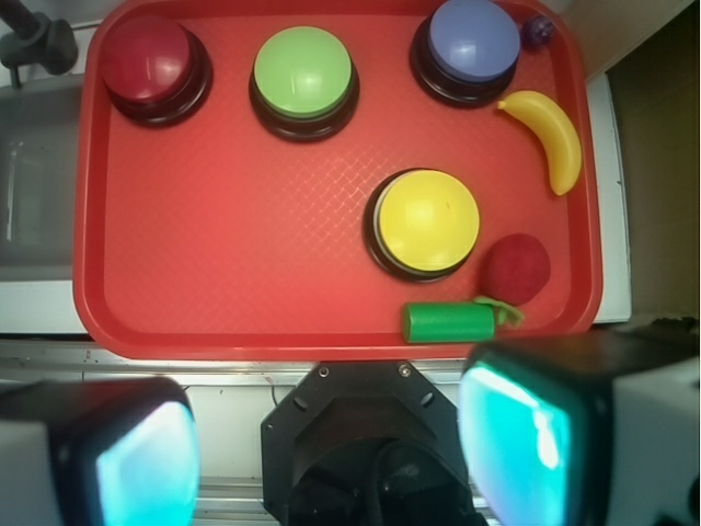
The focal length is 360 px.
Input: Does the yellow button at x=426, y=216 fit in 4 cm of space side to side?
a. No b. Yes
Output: a
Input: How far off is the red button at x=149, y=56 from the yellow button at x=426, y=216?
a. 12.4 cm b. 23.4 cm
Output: b
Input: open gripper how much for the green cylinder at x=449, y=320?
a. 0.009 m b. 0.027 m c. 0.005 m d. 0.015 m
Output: b
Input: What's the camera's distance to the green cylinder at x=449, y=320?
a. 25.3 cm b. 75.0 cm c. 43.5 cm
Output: a
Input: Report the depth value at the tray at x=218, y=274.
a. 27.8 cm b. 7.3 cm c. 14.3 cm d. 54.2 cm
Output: a
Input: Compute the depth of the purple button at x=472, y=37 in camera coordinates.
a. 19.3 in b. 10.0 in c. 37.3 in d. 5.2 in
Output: b
